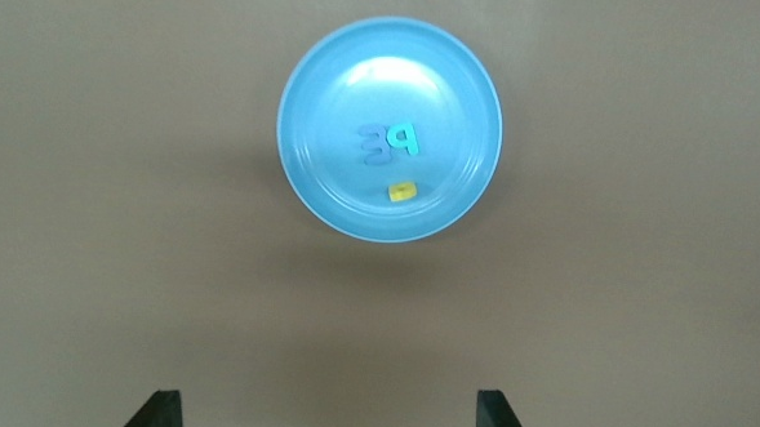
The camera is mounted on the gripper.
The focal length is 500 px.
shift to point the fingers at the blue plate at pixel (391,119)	Right 3.6cm; up 12.0cm
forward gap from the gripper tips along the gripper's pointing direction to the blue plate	30.2cm
